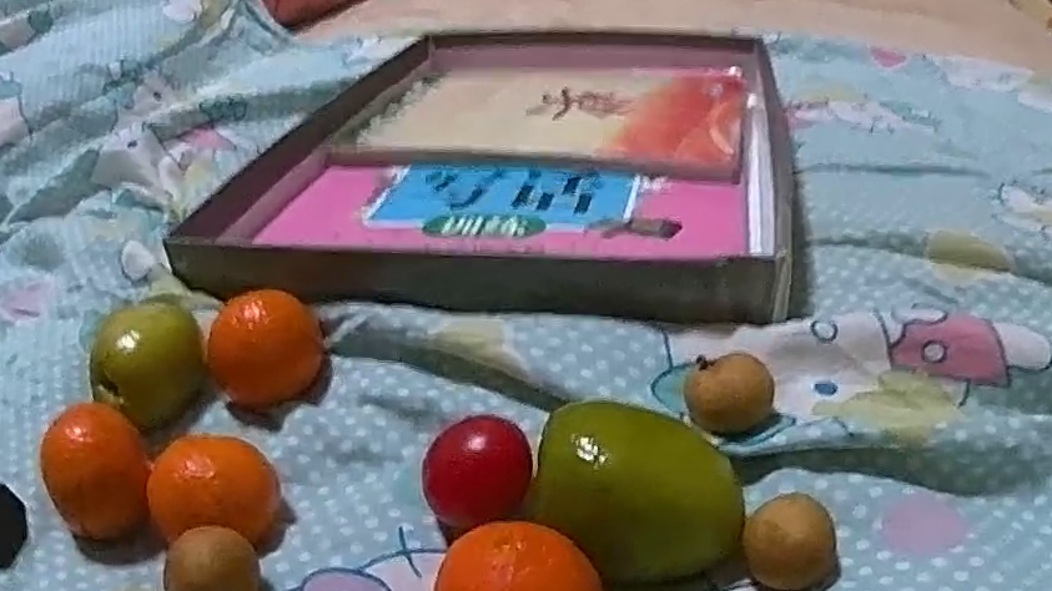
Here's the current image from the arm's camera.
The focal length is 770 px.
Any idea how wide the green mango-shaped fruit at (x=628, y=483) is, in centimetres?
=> 5.1
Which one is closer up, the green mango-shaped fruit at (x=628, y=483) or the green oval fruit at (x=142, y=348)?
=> green mango-shaped fruit
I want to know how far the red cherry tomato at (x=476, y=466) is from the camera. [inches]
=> 7.4
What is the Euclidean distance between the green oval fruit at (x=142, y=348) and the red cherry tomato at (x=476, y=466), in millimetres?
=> 121
